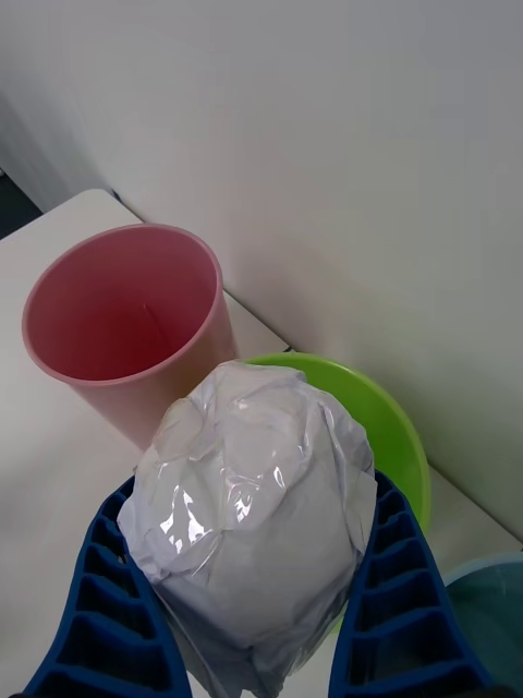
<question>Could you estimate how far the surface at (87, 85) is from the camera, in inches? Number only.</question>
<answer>22.6</answer>
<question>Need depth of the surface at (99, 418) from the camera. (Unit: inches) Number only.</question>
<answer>21.3</answer>
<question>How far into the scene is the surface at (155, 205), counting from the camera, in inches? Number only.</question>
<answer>25.8</answer>
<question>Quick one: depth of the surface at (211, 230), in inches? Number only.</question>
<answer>21.4</answer>
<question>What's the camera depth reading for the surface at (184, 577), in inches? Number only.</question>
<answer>3.5</answer>
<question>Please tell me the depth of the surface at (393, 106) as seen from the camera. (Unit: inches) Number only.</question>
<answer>9.5</answer>
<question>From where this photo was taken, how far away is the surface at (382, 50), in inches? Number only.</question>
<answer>8.9</answer>
